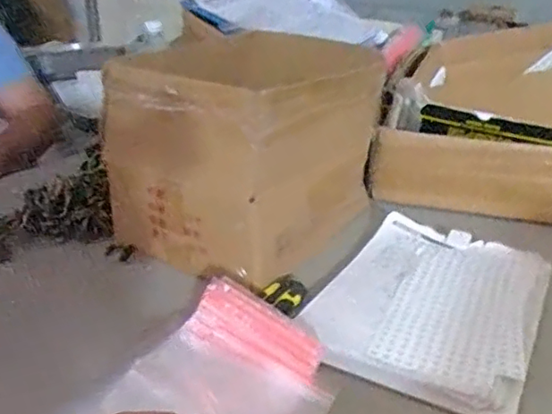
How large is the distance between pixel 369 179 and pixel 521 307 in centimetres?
33.6

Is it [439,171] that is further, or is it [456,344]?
[439,171]

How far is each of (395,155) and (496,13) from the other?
0.35 metres

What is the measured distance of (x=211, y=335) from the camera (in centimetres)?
61.2

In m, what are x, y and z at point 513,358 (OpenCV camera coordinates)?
(0.241, 0.153, 0.601)

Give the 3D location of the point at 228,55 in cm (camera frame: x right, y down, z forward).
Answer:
(-7.4, -23.8, 94.1)

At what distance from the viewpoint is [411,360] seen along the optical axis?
1.976 feet

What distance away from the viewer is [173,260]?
766 millimetres

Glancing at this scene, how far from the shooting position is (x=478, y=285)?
73.2 cm

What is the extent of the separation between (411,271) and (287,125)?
252 mm

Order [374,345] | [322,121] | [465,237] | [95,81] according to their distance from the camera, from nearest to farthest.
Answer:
[374,345] → [322,121] → [465,237] → [95,81]

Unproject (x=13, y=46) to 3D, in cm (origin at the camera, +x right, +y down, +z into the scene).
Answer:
(-54.6, -33.6, 125.5)

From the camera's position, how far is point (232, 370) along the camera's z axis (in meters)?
0.57

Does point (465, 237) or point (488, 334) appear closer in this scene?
point (488, 334)

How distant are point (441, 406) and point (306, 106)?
13.92 inches

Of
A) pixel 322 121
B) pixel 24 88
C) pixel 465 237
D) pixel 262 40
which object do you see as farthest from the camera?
pixel 24 88

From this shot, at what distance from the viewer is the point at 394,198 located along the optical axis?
944 millimetres

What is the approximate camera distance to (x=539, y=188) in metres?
0.86

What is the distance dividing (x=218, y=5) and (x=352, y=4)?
291 mm

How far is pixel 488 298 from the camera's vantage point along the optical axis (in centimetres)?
70.9

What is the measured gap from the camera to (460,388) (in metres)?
0.57

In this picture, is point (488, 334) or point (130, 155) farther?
point (130, 155)

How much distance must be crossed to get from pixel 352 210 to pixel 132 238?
0.33 meters
